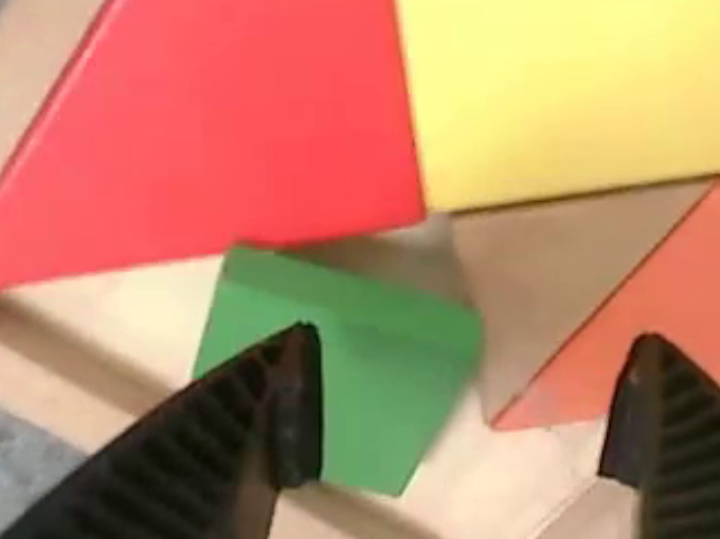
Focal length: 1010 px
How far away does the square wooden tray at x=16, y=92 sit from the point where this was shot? approx. 13.2 cm
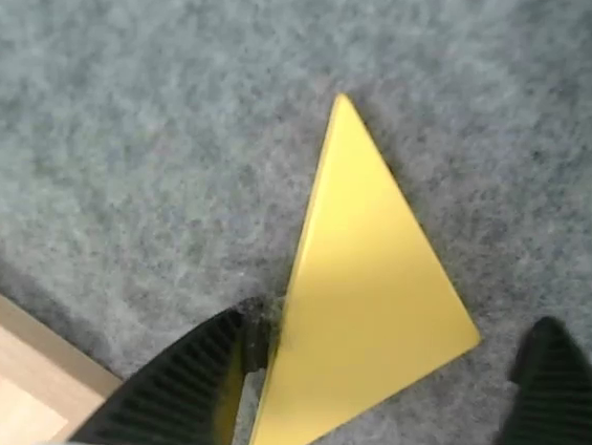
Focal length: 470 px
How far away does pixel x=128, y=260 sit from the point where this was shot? approx. 11.2 cm
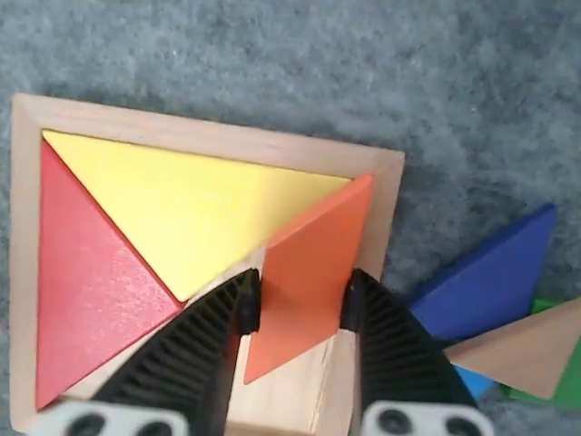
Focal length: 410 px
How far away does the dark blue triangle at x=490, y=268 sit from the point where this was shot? approx. 13.2 cm
